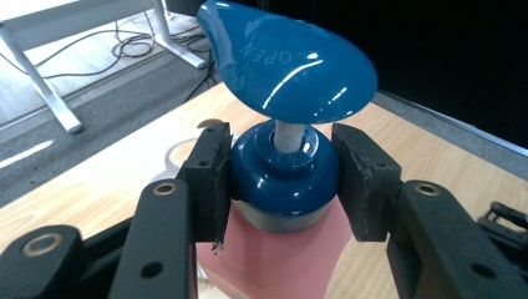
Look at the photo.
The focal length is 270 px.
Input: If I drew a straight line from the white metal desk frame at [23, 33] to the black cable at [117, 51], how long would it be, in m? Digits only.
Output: 0.543
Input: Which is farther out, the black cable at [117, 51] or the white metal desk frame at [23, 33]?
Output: black cable
